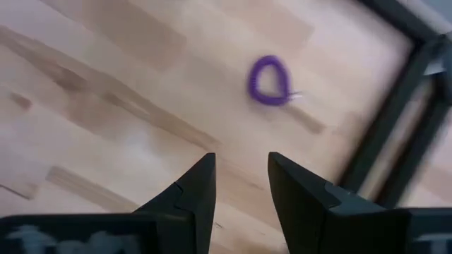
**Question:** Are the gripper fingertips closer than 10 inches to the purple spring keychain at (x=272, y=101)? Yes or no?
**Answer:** yes

